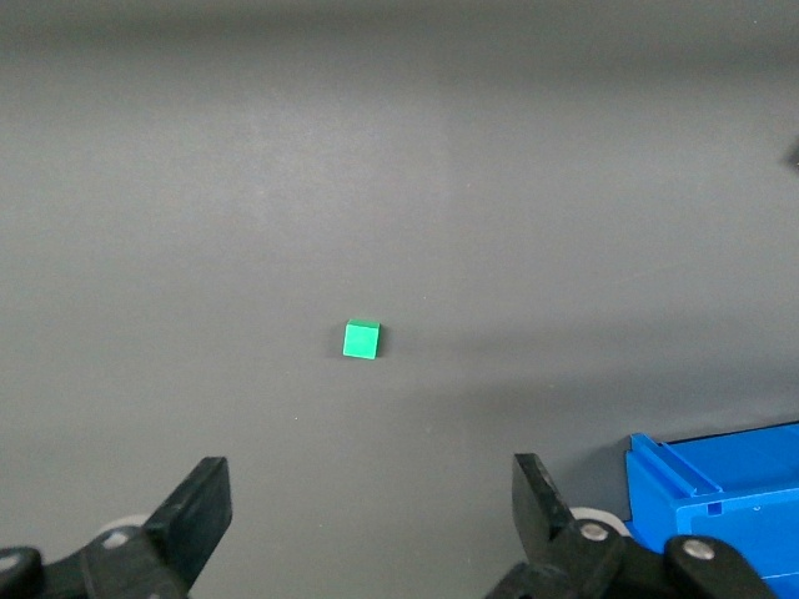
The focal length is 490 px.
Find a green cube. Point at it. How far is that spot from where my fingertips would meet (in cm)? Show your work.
Where the fingertips would meet: pixel (373, 487), depth ≈ 16.4 cm
Green cube: pixel (362, 333), depth ≈ 56.0 cm
Forward = object depth − fingertip depth = 56.0 − 16.4 = 39.6 cm
Right of the fingertips ≈ -3.7 cm
Down from the fingertips ≈ -2.9 cm
Straight-line distance = √(forward² + right² + down²) = √(39.6² + (-3.7)² + (-2.9)²) = 39.9 cm
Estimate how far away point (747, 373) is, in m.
0.58
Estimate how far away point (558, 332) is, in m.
0.57
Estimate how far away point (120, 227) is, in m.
0.55
